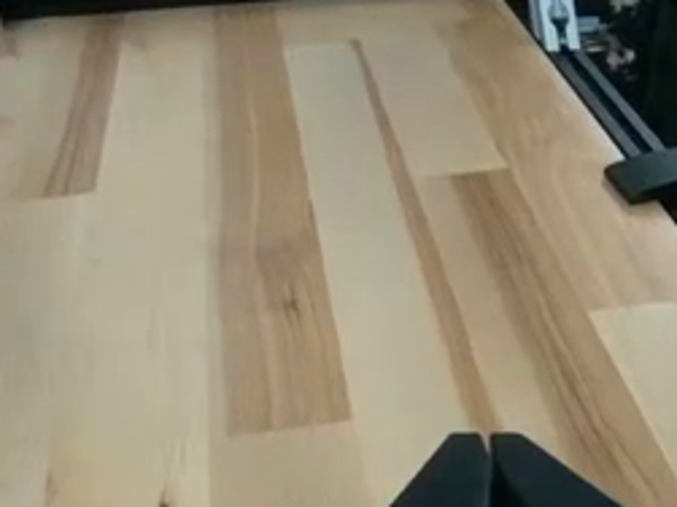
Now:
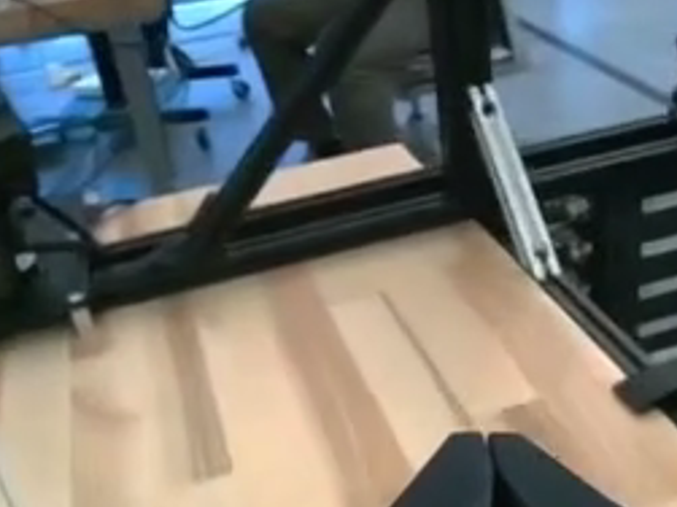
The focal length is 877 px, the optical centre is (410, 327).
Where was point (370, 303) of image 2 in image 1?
[336, 48]
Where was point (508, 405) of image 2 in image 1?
[464, 171]
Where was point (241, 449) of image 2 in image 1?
[112, 170]
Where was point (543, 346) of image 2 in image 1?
[530, 116]
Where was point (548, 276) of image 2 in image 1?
[562, 49]
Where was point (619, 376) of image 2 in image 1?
[616, 157]
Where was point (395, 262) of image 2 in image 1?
[381, 15]
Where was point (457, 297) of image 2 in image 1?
[442, 56]
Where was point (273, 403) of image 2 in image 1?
[175, 129]
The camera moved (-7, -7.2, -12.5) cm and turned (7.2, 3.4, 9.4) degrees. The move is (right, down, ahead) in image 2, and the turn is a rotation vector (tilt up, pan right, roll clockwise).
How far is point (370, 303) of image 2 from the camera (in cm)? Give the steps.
Same point in image 1: (336, 48)
Lens distortion: small
Without the rotation = (336, 48) rotated by (-7.2, -3.4, -9.4) degrees = (252, 183)
Disparity in y = 183 - 303 = -120 px
Pixels from centre = 183 - 327 = -144 px
Depth = (focal length × move down - pixels from centre × move ahead) / disparity = (877 × (-7.2) - (-144) × (-12.5)) / (-120) = (-6314.4 - 1800) / (-120) = -8114.4 / (-120) = 67.6 cm
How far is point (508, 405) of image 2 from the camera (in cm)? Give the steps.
Same point in image 1: (464, 171)
Lens distortion: small
Without the rotation = (464, 171) rotated by (-7.2, -3.4, -9.4) degrees = (395, 280)
Disparity in y = 280 - 405 = -125 px
Pixels from centre = 280 - 327 = -47 px
Depth = (focal length × move down - pixels from centre × move ahead) / disparity = (877 × (-7.2) - (-47) × (-12.5)) / (-125) = (-6314.4 - 587.5) / (-125) = -6901.9 / (-125) = 55.2 cm
